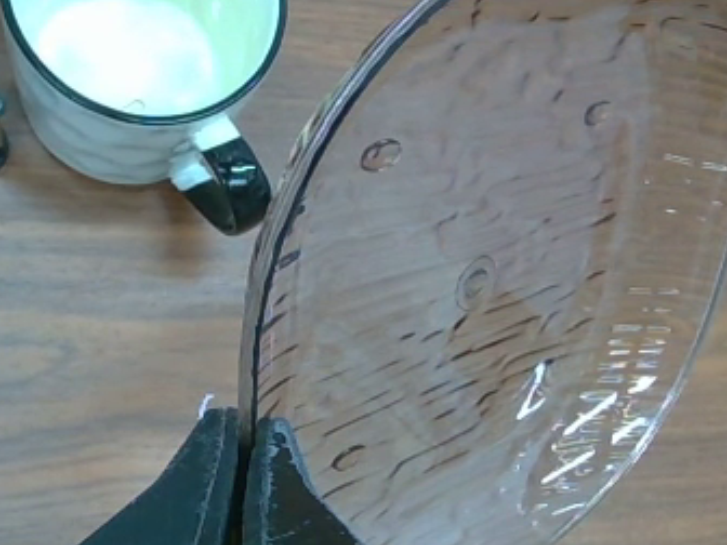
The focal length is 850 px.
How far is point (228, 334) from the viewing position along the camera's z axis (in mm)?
334

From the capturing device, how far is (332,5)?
14.76 inches

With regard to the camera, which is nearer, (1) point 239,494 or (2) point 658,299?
(1) point 239,494

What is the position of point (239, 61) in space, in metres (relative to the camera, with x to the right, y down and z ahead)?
(-0.045, -0.076, 0.303)

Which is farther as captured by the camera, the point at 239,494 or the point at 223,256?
the point at 223,256

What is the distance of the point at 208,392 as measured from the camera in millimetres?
327

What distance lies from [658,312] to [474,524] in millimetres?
62

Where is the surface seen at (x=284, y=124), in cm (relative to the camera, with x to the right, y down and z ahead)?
(-3.4, -6.3, 35.7)

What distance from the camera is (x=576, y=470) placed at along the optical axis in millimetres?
196

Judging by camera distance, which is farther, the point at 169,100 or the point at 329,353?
the point at 169,100

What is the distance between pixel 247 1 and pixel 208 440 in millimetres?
204

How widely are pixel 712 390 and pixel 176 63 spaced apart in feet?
0.936

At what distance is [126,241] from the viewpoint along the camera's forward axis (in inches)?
12.85

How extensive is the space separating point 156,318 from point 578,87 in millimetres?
216

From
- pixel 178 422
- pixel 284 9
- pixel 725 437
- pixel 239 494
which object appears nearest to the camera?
pixel 239 494

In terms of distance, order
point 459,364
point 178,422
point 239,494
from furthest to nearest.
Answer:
point 178,422 → point 459,364 → point 239,494

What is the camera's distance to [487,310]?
0.168m

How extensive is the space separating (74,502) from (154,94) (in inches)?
6.33

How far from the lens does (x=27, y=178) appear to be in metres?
0.318

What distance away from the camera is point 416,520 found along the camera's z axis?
0.172 metres

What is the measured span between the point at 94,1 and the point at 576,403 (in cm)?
24.2

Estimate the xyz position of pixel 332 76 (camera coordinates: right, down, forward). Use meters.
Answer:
(-0.014, -0.085, 0.369)

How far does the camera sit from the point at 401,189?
0.462 ft
